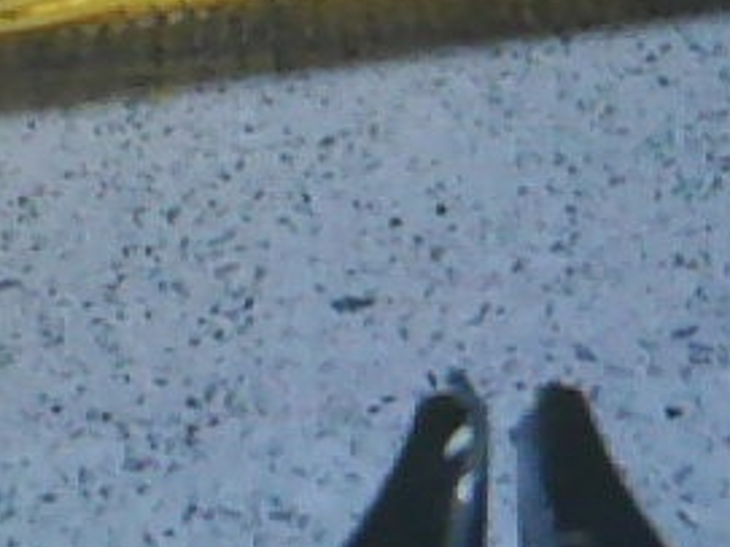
**How far is point 583,540 from where the picture was taken?
A. 6.5 in
B. 3.5 in**
B.

**quick q: point 472,289 under 10 in from the cam?
A. No
B. Yes**
B.

**Please tell me the depth of point 618,214 as seen from the camera.
A. 4.9 in
B. 7.9 in**
B.

**Find the depth of point 639,165.
A. 5.1 in
B. 8.2 in**
B.

**How far back from the lens is point 74,343?
A. 3.4 in
B. 7.8 in
C. 2.3 in
D. 5.2 in**
B.

